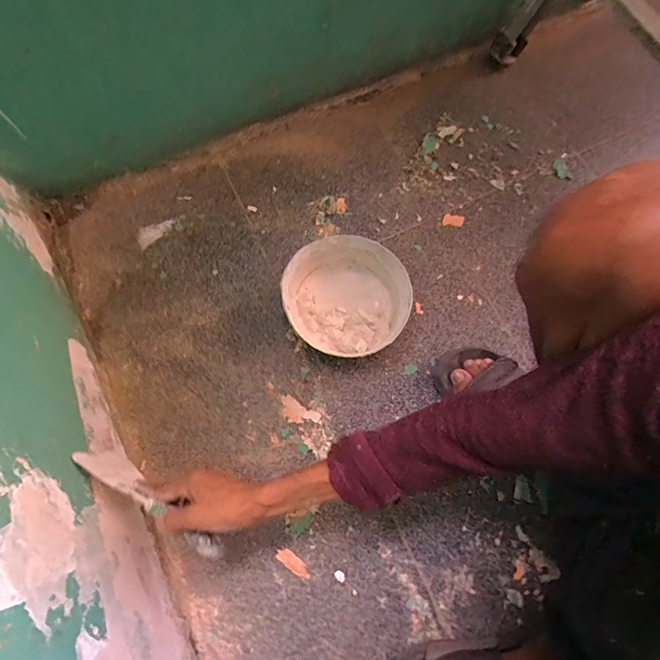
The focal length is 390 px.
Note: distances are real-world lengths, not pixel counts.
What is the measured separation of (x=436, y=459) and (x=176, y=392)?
406mm

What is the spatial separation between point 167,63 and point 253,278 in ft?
1.216

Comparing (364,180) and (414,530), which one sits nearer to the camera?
(414,530)

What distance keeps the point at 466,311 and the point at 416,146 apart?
327mm

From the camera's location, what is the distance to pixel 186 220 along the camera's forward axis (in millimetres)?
672

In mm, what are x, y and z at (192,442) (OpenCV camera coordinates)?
(-203, 166, 575)

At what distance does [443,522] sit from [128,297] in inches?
23.45

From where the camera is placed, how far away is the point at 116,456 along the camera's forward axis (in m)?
0.521

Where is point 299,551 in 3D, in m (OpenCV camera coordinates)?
(-0.043, 0.308, 0.542)

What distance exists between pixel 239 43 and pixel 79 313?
502 millimetres

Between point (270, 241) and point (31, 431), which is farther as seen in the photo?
point (270, 241)

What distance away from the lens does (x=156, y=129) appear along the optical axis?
2.250ft

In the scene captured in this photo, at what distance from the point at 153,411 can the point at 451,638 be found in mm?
521

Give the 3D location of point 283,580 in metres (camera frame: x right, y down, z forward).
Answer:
(-0.063, 0.342, 0.532)

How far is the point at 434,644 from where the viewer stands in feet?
1.702

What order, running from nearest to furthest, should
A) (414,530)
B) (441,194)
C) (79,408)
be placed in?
(79,408) < (414,530) < (441,194)

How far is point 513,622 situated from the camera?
0.530 meters

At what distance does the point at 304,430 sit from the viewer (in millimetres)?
584

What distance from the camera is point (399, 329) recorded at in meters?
0.567

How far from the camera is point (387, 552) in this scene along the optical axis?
0.547 meters

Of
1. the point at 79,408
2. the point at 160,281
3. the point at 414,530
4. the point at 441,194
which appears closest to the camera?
the point at 79,408

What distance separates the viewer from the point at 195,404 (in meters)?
0.592
